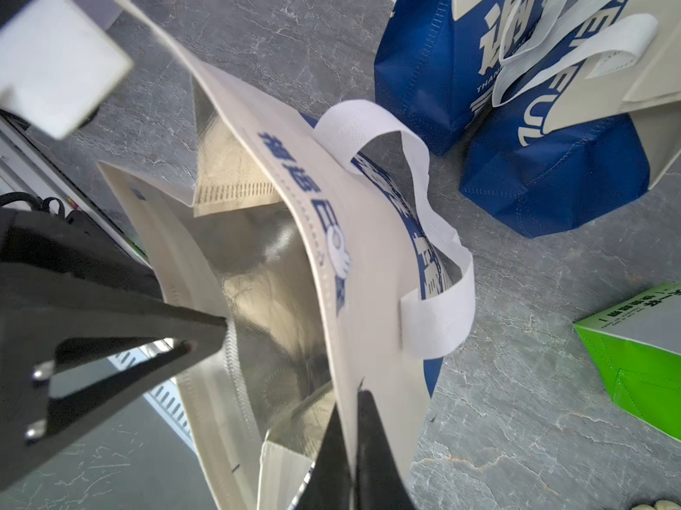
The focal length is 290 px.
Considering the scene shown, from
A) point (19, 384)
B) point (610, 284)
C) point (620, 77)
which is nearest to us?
point (19, 384)

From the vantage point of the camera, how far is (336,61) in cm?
40.5

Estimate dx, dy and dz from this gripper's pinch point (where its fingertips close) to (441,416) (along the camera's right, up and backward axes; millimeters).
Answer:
(127, -147, -274)

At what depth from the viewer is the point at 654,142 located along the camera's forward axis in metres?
0.170

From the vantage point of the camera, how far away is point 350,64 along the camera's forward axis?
40.3 centimetres

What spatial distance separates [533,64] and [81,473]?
0.725 m

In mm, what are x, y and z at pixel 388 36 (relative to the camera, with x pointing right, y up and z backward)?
(46, 191, -262)

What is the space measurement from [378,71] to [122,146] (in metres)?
0.390

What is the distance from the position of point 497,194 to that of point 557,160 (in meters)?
0.092

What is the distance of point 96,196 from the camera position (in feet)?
1.435

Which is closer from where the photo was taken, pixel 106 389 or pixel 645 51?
pixel 106 389

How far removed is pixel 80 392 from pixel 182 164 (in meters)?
0.385

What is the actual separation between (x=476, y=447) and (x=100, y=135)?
67.1 cm

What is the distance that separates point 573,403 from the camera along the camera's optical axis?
0.354 m

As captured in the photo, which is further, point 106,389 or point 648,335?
point 648,335

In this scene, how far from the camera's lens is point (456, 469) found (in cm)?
36.5

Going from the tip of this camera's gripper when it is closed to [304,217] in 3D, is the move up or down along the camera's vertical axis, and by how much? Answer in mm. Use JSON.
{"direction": "up", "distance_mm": 57}

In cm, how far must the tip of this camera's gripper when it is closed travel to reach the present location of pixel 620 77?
22.5

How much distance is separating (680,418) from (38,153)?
85.4cm

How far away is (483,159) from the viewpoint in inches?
12.54

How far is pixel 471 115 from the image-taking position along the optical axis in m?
0.306

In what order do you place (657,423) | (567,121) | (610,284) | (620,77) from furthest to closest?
1. (610,284)
2. (657,423)
3. (567,121)
4. (620,77)

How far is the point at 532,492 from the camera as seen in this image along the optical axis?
13.97 inches

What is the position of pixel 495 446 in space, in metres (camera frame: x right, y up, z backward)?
(0.198, -0.227, -0.361)

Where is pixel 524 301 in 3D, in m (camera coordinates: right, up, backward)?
(0.240, -0.056, -0.366)

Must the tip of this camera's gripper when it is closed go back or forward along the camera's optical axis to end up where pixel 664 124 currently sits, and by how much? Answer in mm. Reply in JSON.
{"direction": "forward", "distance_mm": 63}

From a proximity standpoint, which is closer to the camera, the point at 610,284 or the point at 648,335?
the point at 648,335
